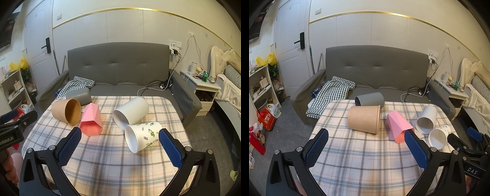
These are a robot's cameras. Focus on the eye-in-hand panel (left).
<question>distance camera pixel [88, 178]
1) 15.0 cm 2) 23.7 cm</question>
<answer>1</answer>
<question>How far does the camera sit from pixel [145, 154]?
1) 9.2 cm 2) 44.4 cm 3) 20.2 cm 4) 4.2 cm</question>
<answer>3</answer>
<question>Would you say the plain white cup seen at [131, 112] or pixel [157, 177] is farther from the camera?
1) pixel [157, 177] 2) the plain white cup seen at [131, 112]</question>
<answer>2</answer>
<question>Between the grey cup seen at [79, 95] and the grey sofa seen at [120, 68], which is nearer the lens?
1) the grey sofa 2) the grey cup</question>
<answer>2</answer>
